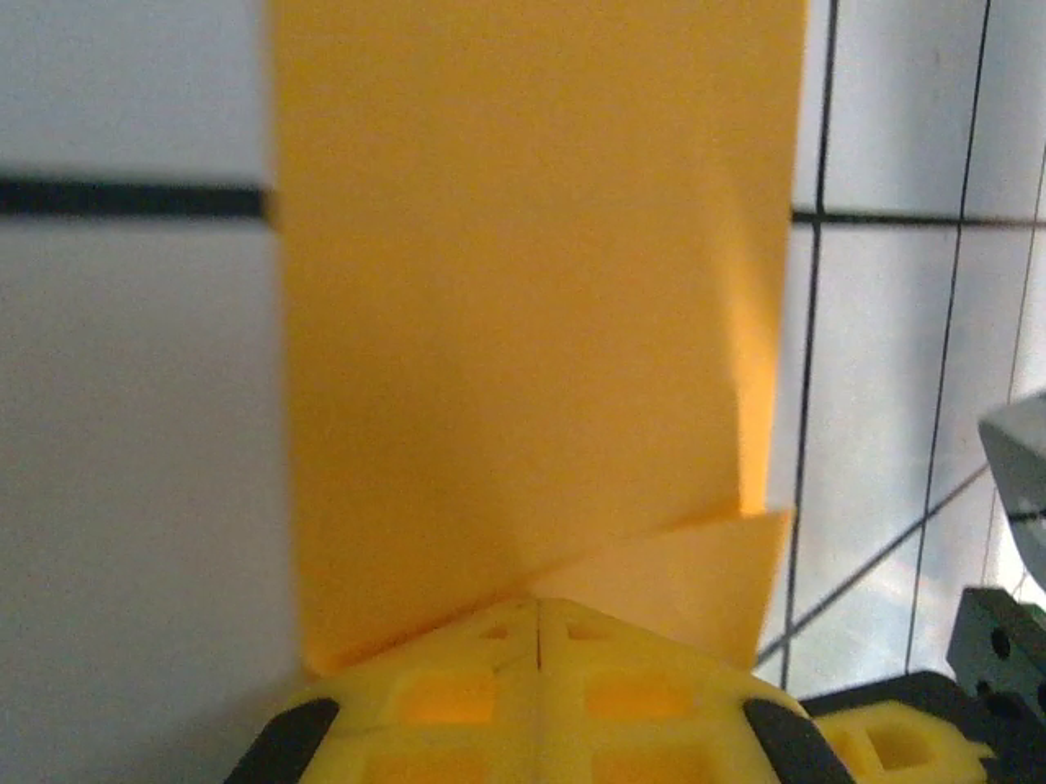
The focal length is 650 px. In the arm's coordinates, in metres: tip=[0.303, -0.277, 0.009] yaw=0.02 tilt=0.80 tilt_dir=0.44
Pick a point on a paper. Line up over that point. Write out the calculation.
Paper: at (523, 327)
Where the gripper would land: (521, 626)
Error right in the image ≈ -0.001 m
Error up in the image ≈ 0.044 m
Image right, in the arm's axes = (cos(yaw), sin(yaw)) = (cos(0.02), sin(0.02)) = (1.000, 0.020)
Image up, in the arm's axes = (-sin(yaw), cos(yaw)) = (-0.020, 1.000)
Move = error right × image right + error up × image up = -0.001 × (1.000, 0.020) + 0.044 × (-0.020, 1.000) = (-0.002, 0.044) m
Goal = tip + move = (0.303, -0.277) + (-0.002, 0.044) = (0.301, -0.233) m
Distance to move = √((-0.002)² + 0.044²) = 0.044 m
Already lined up (within 0.02 m)? 0.044 ≥ 0.02, so no
